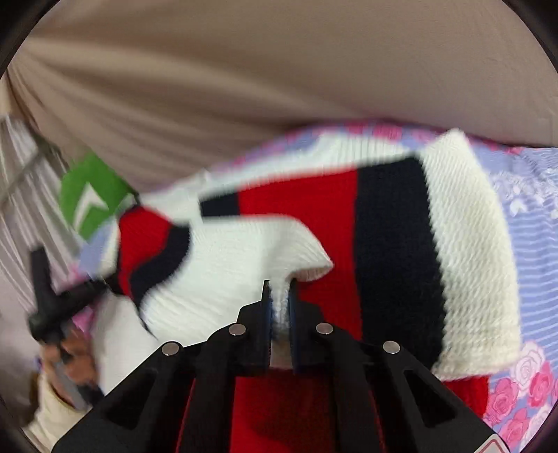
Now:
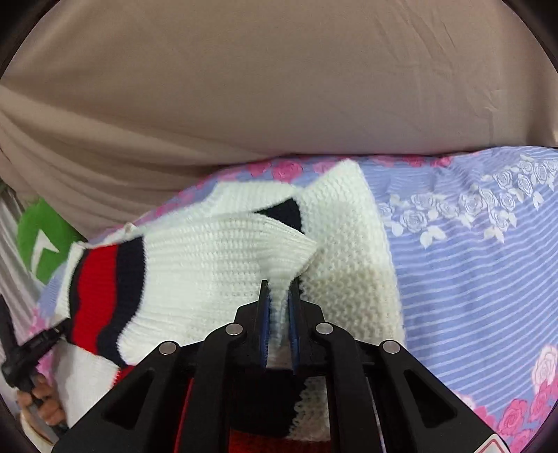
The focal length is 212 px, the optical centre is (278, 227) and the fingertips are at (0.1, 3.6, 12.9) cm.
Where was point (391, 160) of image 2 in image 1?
[476, 140]
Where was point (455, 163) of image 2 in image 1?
[524, 153]
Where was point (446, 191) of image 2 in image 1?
[522, 174]
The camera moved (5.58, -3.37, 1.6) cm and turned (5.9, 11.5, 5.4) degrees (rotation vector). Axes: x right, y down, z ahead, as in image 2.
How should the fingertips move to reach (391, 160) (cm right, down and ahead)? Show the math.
In image 1: (476, 140)
Lens distortion: too large to triangulate
Depth ≈ 23.2 cm
Right of the camera ≈ 14.3 cm
Down from the camera ≈ -8.5 cm
From the fingertips = (right, down, depth) - fingertips = (14.3, -8.5, 23.2) - (0.1, 3.6, 12.9) = (14.2, -12.1, 10.3) cm
Between the fingers? no
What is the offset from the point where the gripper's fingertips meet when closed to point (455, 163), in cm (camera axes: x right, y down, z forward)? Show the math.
In image 1: (524, 153)
Lens distortion: too large to triangulate
Depth ≈ 18.4 cm
Right of the camera ≈ 21.7 cm
Down from the camera ≈ -7.9 cm
From the fingertips = (right, down, depth) - fingertips = (21.7, -7.9, 18.4) - (0.1, 3.6, 12.9) = (21.6, -11.5, 5.5) cm
Between the fingers? no
